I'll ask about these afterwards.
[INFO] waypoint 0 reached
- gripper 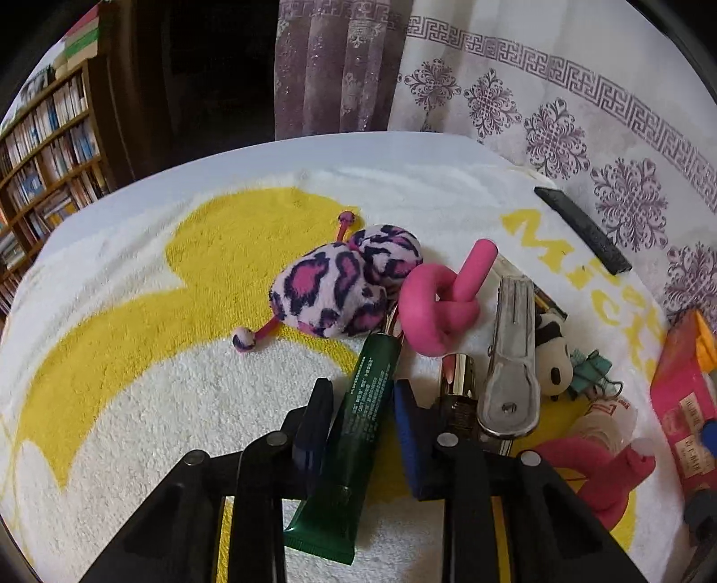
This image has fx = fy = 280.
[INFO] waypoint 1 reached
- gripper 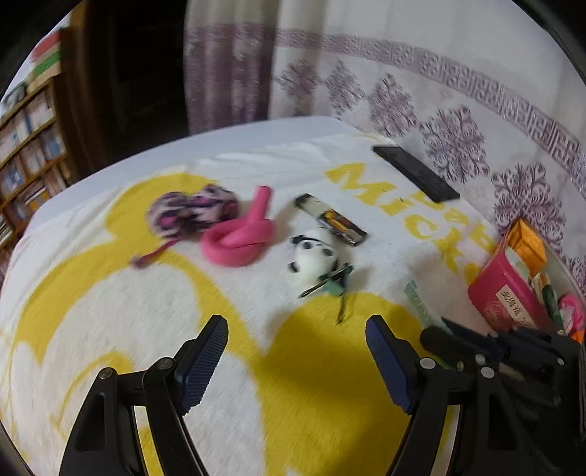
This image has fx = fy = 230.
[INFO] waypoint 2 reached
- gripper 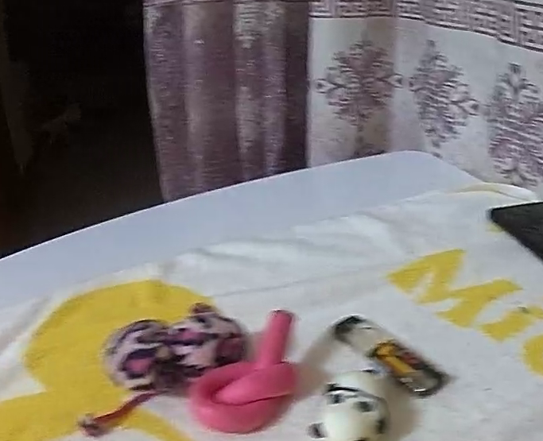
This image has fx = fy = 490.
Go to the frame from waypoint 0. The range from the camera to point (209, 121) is 80.9 inches.
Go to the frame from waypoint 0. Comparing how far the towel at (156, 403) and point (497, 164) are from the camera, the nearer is the towel at (156, 403).
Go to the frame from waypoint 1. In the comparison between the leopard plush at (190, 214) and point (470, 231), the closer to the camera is the leopard plush at (190, 214).
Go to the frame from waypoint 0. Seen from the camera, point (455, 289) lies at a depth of 5.6 inches.
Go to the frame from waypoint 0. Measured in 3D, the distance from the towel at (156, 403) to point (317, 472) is 4.0 inches.
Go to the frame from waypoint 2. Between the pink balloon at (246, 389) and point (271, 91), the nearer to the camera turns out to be the pink balloon at (246, 389).
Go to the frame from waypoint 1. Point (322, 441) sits 4.0 inches from the camera.
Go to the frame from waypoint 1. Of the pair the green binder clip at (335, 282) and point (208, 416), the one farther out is the green binder clip at (335, 282).
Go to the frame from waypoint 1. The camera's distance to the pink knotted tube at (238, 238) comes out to 6.9 inches.
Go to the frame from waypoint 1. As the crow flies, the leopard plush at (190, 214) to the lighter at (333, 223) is 5.1 inches.
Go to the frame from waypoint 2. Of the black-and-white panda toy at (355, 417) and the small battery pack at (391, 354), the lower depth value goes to the black-and-white panda toy.
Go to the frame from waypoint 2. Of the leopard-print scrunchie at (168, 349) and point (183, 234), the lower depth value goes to the leopard-print scrunchie at (168, 349).
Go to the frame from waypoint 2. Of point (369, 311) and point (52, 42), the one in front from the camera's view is point (369, 311).
